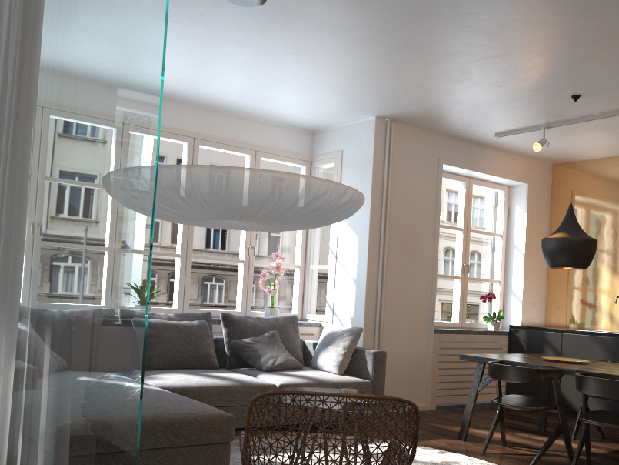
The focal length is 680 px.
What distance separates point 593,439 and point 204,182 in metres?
4.36

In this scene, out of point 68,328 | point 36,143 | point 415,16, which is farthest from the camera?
point 415,16

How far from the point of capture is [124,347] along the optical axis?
2.04 meters

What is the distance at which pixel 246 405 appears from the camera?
4852 mm

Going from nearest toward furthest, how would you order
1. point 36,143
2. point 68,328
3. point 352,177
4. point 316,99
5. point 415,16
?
point 68,328 → point 36,143 → point 415,16 → point 316,99 → point 352,177

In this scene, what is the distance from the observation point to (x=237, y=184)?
3.19 meters

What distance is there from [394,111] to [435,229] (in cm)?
134

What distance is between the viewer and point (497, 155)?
758 cm

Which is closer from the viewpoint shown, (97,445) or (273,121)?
(97,445)

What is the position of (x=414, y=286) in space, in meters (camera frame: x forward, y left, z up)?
(6.72, -1.03, -0.53)

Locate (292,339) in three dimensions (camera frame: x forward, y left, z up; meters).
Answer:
(6.10, 0.15, -0.96)

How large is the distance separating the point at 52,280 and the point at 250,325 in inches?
131

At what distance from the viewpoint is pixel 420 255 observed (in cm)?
679

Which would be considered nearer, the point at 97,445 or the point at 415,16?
the point at 97,445

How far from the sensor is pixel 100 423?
7.04 feet

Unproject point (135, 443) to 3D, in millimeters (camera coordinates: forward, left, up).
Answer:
(1920, 503, -609)

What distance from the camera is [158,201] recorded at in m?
3.41

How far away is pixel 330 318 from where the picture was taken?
668 cm

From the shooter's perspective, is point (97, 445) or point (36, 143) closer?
point (97, 445)

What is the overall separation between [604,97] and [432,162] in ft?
5.87

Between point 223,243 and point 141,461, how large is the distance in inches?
2058

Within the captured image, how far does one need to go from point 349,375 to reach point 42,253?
342 centimetres

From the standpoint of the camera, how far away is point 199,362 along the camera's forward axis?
17.4 feet
